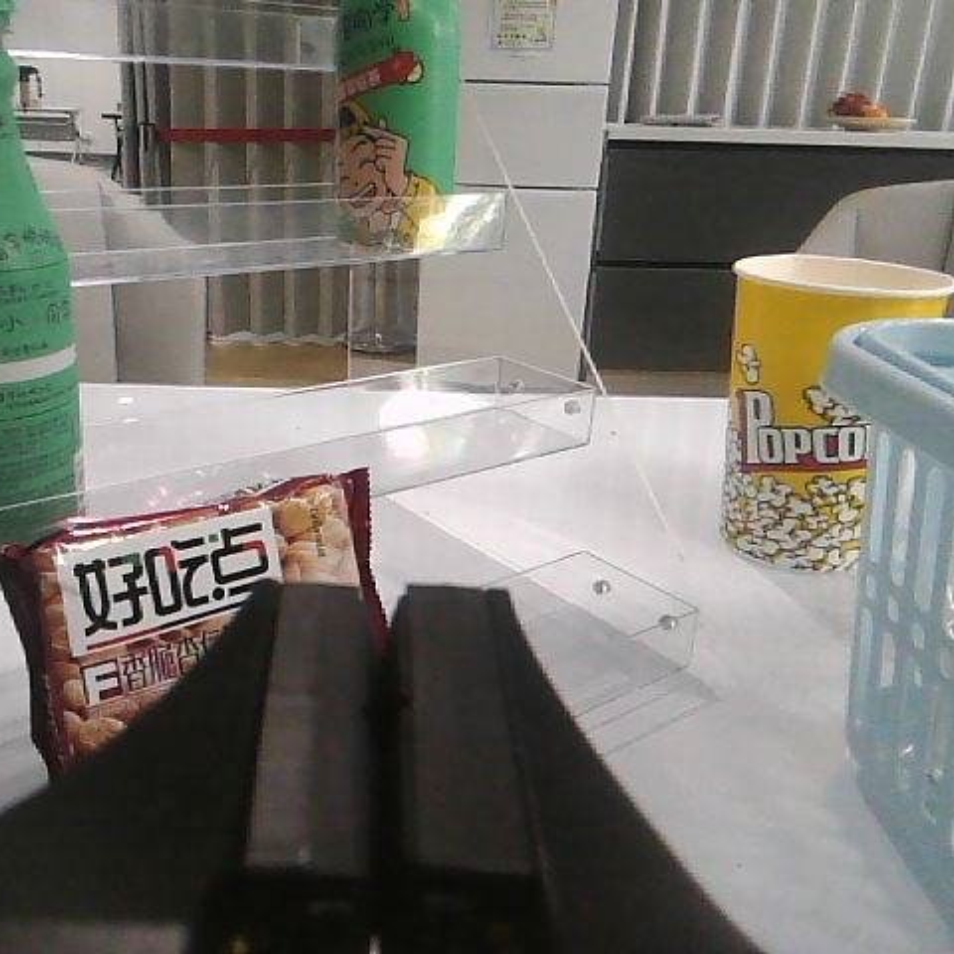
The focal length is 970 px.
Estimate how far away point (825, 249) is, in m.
1.629
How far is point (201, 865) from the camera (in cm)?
6.5
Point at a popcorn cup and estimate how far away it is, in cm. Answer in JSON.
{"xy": [794, 485], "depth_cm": 57.5}
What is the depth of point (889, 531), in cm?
36.7
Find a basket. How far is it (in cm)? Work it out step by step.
Pixel: (931, 724)
Edge pixels: (920, 320), (920, 875)
Apparent span = 875 - 320 = 555 px
Real span ≈ 21.0 cm
Depth = focal length * real span / apparent span = 970 * 21.0 / 555 = 36.7 cm
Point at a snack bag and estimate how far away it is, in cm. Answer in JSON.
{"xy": [118, 605], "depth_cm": 32.6}
